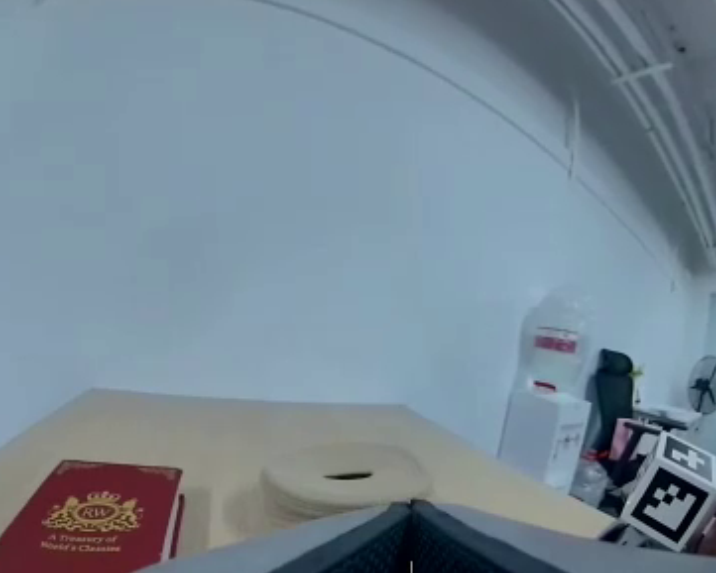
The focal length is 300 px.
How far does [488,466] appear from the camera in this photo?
0.52 meters

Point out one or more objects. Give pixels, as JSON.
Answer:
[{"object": "red book", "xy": [70, 542]}]

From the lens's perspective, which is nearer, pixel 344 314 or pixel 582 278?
pixel 344 314

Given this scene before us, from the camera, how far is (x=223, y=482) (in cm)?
37.3

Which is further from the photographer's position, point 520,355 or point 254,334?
point 520,355

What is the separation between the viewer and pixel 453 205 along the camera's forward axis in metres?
1.15

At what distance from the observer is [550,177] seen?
1.42 metres

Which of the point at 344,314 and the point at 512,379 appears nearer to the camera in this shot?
the point at 344,314

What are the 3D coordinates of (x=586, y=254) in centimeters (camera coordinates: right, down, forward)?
(133.4, -24.9, 151.3)

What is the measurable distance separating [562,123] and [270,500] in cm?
219.7

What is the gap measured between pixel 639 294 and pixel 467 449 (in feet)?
7.74

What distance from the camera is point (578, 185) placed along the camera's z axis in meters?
1.53

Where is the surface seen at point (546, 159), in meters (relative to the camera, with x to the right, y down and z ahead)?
(0.973, -0.728, 1.420)

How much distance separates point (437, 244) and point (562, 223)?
2.902ft

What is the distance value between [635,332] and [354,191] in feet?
7.89

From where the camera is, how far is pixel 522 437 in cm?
107.8

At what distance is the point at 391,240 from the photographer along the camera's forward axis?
40.99 inches

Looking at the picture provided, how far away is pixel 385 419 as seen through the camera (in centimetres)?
80.1
